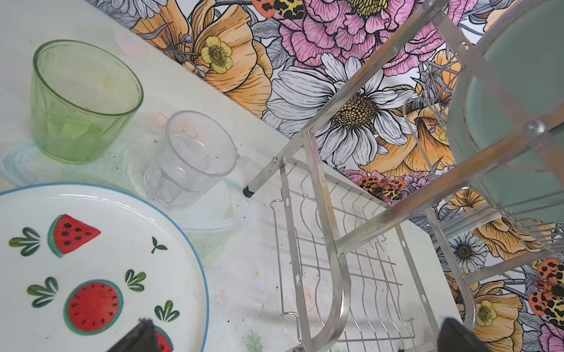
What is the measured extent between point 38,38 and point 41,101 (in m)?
0.174

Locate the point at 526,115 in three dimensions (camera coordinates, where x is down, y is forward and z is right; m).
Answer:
(-0.037, 0.178, 0.161)

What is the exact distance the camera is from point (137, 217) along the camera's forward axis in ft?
1.000

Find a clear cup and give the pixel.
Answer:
(191, 159)

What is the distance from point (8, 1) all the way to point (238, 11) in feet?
0.950

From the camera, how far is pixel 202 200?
0.395 metres

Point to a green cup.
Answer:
(85, 102)

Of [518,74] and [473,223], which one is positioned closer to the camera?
[518,74]

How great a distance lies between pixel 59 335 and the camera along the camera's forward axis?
22.2 centimetres

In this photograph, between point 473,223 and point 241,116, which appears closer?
point 241,116

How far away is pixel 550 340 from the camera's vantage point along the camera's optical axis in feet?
2.061

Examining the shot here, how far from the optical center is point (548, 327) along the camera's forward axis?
638mm

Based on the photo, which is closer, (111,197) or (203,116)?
(111,197)

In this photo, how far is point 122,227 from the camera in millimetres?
292

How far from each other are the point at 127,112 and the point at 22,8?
0.243 metres

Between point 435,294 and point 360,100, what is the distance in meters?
0.497

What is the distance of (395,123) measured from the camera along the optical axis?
2.077 ft

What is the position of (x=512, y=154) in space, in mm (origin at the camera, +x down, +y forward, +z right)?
(-13, 177, 151)

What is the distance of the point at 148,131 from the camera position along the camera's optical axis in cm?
39.6
